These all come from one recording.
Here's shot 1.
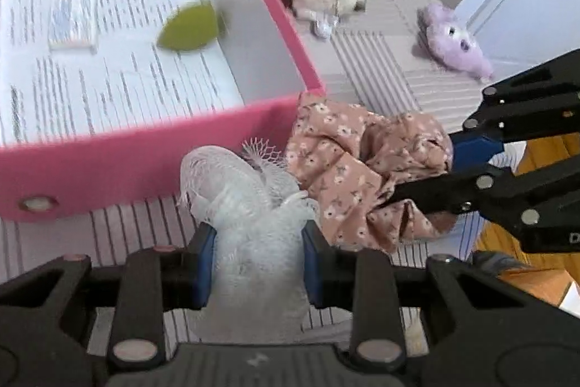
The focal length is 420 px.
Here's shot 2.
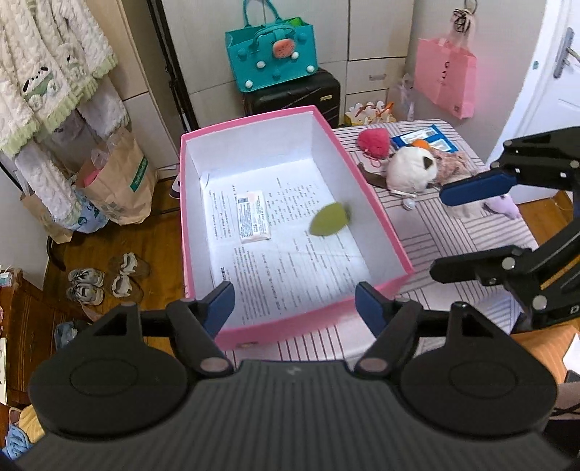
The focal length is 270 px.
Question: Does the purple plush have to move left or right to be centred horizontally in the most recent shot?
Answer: left

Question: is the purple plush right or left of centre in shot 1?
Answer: right

